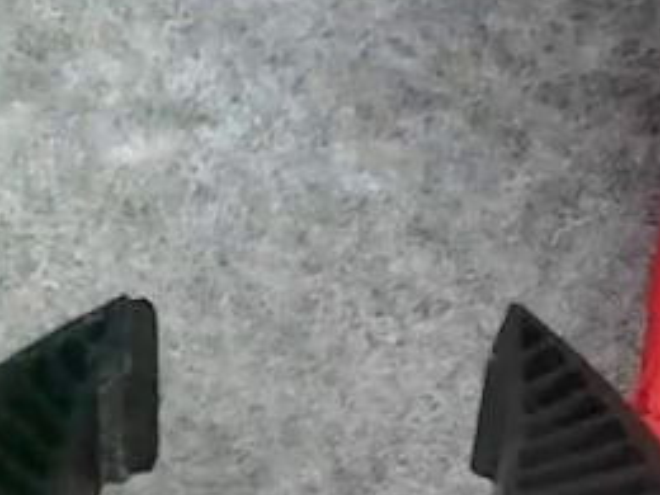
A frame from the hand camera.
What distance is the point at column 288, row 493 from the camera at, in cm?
20.1 cm
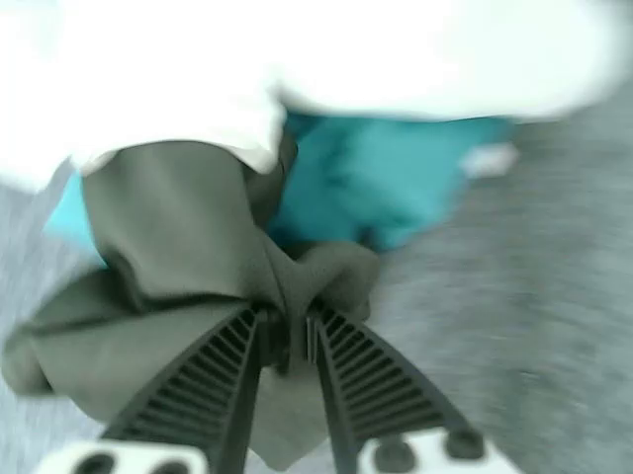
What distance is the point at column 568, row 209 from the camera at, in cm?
24.5 cm
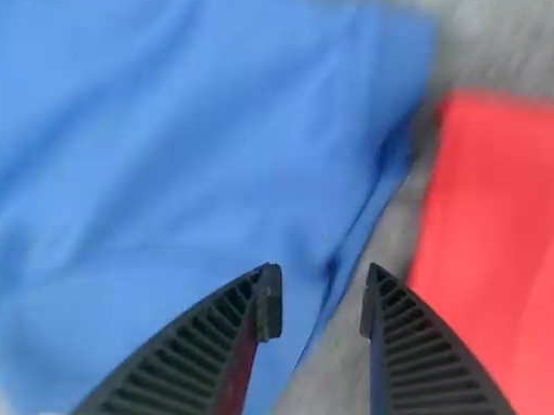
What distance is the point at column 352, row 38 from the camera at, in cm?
17.1 cm
